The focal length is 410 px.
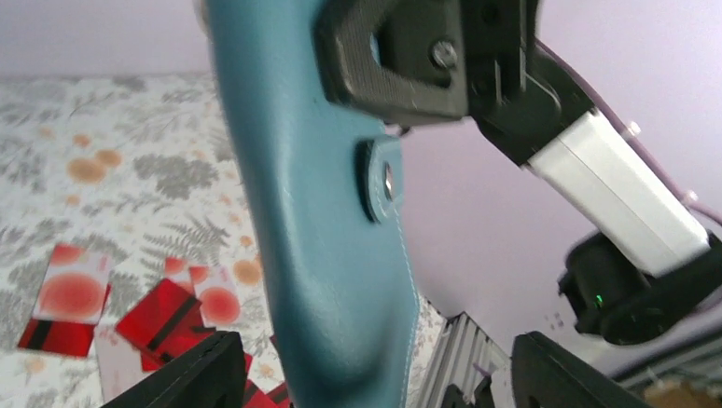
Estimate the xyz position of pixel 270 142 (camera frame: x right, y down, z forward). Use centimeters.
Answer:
(-1.4, -1.0, 6.6)

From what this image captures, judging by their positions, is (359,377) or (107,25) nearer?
(359,377)

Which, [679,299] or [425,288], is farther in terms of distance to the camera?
[425,288]

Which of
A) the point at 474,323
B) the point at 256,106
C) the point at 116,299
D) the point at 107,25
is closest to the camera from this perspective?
the point at 256,106

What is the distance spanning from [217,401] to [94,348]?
0.398 meters

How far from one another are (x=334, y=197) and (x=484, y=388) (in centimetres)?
55.7

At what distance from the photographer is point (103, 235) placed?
0.473 meters

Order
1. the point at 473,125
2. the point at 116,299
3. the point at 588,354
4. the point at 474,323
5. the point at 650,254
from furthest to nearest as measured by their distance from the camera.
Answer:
the point at 474,323, the point at 473,125, the point at 116,299, the point at 588,354, the point at 650,254

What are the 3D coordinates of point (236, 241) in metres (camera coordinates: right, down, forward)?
(-0.182, 0.055, 0.597)

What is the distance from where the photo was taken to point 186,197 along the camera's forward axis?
23.20 inches

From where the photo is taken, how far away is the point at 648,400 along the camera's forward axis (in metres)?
0.764

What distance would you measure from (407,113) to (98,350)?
0.423 metres

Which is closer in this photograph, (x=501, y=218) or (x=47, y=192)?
(x=47, y=192)

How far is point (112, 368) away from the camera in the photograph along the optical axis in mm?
391

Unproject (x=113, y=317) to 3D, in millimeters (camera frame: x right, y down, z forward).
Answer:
(-257, 118, 422)

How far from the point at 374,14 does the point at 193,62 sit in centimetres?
80.2

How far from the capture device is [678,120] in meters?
0.622

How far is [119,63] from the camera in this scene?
0.647 m

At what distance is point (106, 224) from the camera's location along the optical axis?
0.484 m

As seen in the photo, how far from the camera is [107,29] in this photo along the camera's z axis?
582 mm

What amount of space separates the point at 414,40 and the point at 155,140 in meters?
0.602

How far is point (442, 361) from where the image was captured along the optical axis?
723 millimetres

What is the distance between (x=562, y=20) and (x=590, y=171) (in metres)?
0.506
